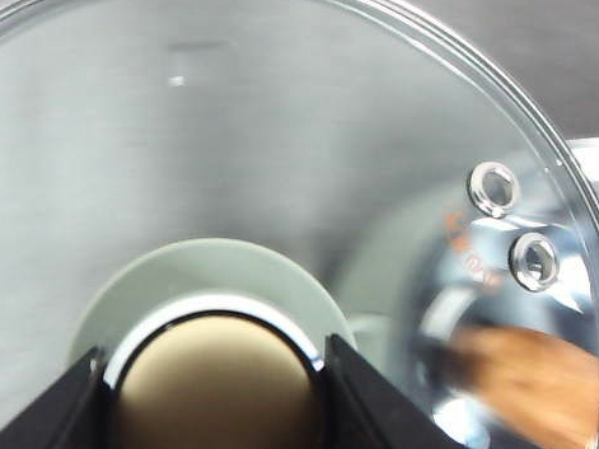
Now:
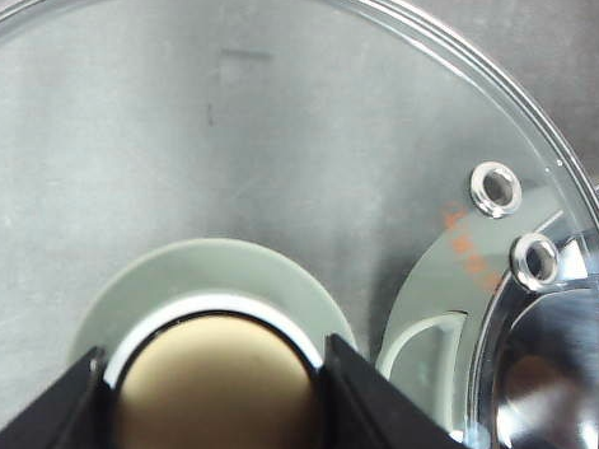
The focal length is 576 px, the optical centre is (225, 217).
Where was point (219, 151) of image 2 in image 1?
[141, 171]
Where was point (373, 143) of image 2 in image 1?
[291, 148]
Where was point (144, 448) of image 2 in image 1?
moved
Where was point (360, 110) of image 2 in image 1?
[275, 117]
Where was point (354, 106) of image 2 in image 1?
[268, 114]
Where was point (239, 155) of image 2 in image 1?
[162, 173]
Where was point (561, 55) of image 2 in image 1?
hidden
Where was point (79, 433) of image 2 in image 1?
on the gripper
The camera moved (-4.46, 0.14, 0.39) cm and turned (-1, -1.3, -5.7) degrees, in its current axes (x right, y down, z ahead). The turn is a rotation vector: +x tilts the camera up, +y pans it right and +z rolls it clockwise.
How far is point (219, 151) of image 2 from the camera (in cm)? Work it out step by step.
In image 1: (141, 171)
Lens distortion: small
Corrected for the turn = (141, 171) rotated by (1, 1.3, 5.7) degrees = (160, 154)
Disparity in x = 160 - 219 = -59 px
Pixels from centre = 160 - 225 = -65 px
Depth = (focal length * move right - pixels from centre * move ahead) / disparity = (576 * (-4.46) - (-65) * 0.39) / (-59) = (-2568.96 - (-25.35)) / (-59) = -2543.61 / (-59) = 43.1 cm
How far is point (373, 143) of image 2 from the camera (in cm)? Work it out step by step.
In image 1: (291, 148)
Lens distortion: small
Corrected for the turn = (291, 148) rotated by (1, 1.3, 5.7) degrees = (311, 145)
Disparity in x = 311 - 373 = -62 px
Pixels from centre = 311 - 225 = 86 px
Depth = (focal length * move right - pixels from centre * move ahead) / disparity = (576 * (-4.46) - 86 * 0.39) / (-62) = (-2568.96 - 33.54) / (-62) = -2602.5 / (-62) = 42.0 cm
